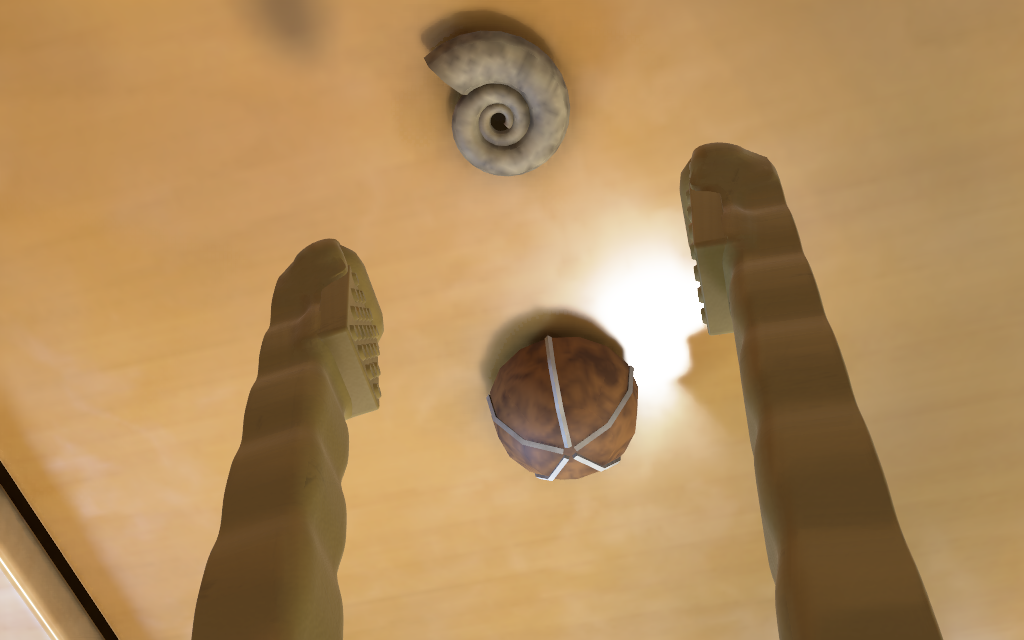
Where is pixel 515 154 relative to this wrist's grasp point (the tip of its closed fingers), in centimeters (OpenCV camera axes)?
(-0.2, -3.3, 6.0)

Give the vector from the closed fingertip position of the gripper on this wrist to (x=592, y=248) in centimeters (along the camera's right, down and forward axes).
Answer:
(2.3, -0.8, 8.6)

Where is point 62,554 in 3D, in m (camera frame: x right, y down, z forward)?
(-0.185, 0.096, 0.333)

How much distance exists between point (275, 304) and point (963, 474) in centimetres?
26.3

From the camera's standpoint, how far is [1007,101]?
0.24 meters

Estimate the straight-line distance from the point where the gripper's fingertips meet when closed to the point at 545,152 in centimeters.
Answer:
6.9

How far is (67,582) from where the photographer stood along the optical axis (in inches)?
13.12

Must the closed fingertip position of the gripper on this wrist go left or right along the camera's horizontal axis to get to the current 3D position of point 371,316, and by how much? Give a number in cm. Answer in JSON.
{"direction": "left", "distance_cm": 3.2}

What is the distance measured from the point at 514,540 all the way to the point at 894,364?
15.3 cm

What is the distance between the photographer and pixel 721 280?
0.14 metres

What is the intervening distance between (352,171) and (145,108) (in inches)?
2.43

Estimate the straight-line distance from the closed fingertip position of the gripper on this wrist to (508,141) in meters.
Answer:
0.07

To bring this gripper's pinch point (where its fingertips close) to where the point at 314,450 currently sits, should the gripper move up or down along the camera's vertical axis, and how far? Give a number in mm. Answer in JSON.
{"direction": "down", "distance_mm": 33}

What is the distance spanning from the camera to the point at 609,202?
251 millimetres

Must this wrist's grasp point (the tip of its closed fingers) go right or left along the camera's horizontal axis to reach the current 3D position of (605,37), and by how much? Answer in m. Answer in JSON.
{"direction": "right", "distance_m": 0.024}

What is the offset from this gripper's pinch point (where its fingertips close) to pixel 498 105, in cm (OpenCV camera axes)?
(-0.7, -4.6, 5.7)

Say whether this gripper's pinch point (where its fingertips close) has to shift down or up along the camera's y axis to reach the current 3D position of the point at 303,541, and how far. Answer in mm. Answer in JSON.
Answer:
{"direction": "down", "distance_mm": 41}

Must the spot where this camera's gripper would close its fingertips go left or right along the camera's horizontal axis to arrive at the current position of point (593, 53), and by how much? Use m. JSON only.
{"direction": "right", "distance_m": 0.020}

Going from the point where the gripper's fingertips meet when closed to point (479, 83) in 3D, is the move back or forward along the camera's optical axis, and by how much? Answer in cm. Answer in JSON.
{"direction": "forward", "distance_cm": 5.0}

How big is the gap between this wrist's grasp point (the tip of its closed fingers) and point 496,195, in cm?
8.1
